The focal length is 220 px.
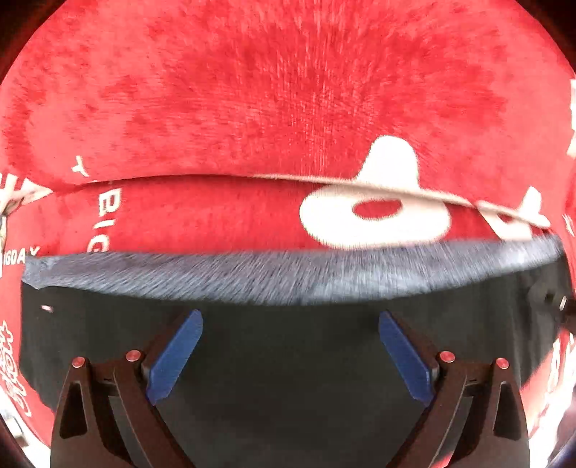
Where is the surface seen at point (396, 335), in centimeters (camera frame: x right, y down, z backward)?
(5.7, 5.2, -9.8)

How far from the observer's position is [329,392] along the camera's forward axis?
0.405 ft

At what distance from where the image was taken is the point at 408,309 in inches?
5.60

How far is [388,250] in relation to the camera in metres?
0.16

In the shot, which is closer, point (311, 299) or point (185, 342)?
point (185, 342)

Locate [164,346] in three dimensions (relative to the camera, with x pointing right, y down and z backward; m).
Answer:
(-0.057, 0.051, -0.082)

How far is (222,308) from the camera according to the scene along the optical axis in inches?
5.62

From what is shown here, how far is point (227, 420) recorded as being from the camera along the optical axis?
0.10 m

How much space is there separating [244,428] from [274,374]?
46mm

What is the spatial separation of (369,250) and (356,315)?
4.8 cm

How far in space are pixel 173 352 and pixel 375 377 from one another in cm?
13.0

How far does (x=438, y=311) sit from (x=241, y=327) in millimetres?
152

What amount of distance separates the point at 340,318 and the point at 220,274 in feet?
0.29

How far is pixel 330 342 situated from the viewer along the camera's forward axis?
134 millimetres

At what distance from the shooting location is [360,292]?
147 mm

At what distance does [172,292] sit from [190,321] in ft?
0.14

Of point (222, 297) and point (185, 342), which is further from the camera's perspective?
point (222, 297)

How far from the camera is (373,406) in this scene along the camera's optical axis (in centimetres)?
11.7

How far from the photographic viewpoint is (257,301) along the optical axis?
0.14 meters

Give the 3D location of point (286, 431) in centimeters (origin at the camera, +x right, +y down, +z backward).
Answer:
(-0.1, 12.8, -10.3)
